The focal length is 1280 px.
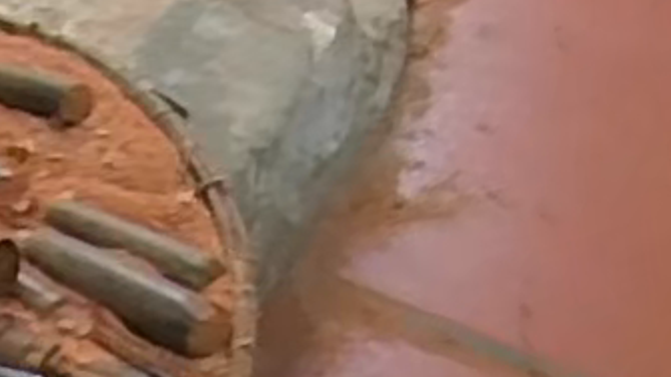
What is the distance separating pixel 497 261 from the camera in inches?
29.08

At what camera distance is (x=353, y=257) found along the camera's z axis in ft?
2.42

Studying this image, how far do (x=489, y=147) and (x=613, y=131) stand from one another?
78 mm

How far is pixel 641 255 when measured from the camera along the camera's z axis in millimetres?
751

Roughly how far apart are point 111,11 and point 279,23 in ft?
0.49

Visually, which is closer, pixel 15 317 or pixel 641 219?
pixel 15 317

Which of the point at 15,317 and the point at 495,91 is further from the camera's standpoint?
the point at 495,91

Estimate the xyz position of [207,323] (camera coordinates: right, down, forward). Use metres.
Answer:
(-0.054, 0.057, 0.537)

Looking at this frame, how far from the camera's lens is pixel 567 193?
773mm

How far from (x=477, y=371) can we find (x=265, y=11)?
24.4 centimetres

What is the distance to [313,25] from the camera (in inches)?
29.24

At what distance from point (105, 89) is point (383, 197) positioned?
0.601ft

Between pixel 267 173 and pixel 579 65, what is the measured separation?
0.27m

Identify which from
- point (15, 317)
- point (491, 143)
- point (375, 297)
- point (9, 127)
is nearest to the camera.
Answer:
point (15, 317)

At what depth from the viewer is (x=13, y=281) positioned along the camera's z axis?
1.847 ft

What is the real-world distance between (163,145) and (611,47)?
13.58 inches

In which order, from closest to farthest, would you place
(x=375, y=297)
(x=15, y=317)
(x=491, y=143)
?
(x=15, y=317)
(x=375, y=297)
(x=491, y=143)

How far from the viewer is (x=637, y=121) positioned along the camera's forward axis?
79.7 cm

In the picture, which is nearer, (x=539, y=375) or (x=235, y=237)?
(x=235, y=237)

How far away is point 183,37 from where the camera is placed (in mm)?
725

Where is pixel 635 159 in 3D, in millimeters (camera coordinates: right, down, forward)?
(185, -18, 785)

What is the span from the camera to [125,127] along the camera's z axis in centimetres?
65.0

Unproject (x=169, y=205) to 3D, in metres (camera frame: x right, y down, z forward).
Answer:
(-0.079, 0.008, 0.610)
